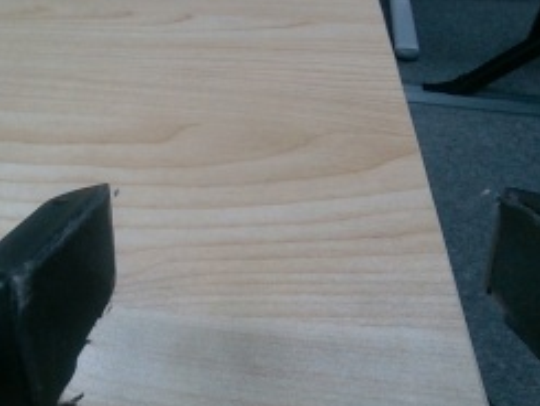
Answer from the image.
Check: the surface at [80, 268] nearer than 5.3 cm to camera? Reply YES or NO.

NO

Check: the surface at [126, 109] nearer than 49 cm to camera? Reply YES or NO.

YES

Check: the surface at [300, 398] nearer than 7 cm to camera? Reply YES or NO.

NO

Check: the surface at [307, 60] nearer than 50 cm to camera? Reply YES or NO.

YES

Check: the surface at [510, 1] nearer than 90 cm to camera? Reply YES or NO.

NO

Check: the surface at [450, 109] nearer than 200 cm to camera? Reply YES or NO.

YES

